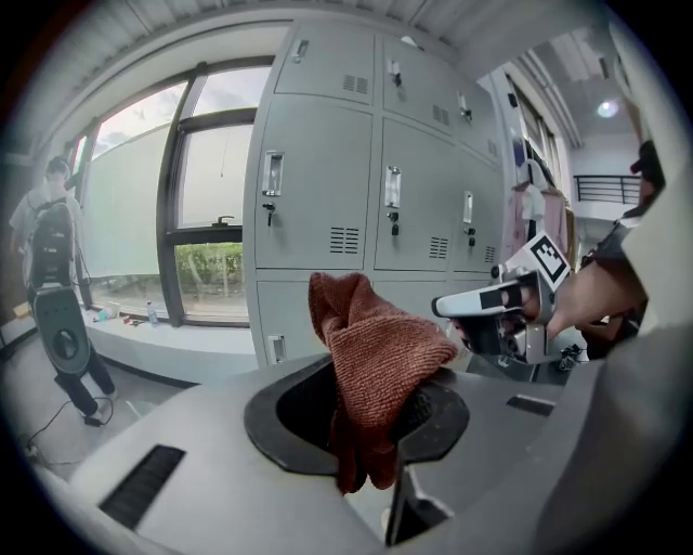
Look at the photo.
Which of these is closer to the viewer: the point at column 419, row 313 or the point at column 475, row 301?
point at column 475, row 301
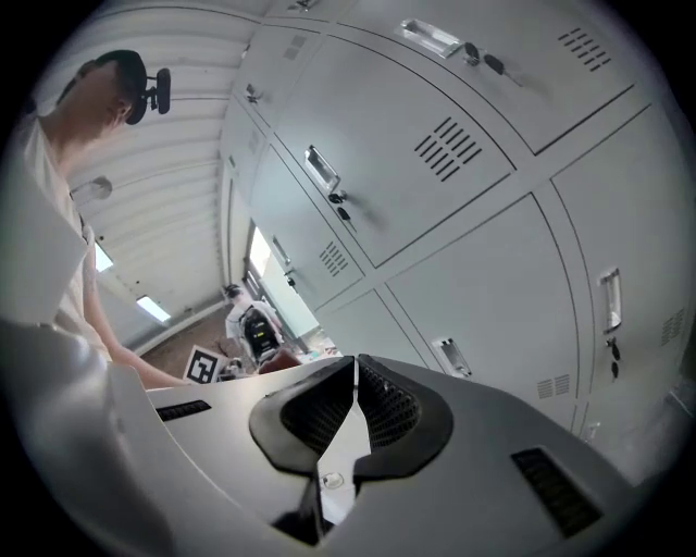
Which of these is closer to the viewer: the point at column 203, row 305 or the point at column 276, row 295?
point at column 276, row 295
